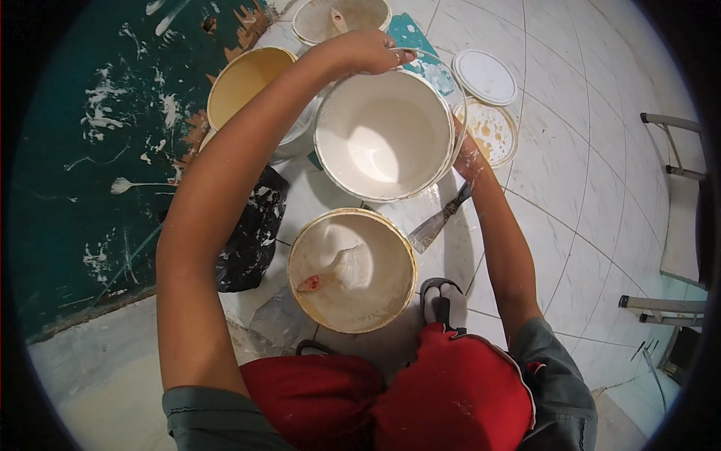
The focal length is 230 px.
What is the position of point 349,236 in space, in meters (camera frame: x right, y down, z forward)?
(-0.027, 0.012, 0.484)

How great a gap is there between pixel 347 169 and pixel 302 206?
0.445ft

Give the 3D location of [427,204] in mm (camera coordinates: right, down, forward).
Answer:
(138, -56, 477)

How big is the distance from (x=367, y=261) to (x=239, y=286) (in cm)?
30.2

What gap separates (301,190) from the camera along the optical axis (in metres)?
0.493

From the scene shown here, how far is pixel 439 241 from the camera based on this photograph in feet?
1.579

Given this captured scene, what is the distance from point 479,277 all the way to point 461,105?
15.90 inches

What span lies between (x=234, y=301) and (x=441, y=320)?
520 millimetres

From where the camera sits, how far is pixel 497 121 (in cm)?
43.7

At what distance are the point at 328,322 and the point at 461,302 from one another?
301 millimetres

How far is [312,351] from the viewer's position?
509 millimetres

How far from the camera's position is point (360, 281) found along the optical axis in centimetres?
47.0

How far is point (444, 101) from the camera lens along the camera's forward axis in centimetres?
24.3

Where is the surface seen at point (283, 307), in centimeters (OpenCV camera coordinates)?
(-16.7, 16.3, 45.5)

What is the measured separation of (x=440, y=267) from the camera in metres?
0.490

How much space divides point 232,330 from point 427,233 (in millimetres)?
582

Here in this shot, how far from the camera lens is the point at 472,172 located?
0.350m

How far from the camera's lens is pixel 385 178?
42.6 cm
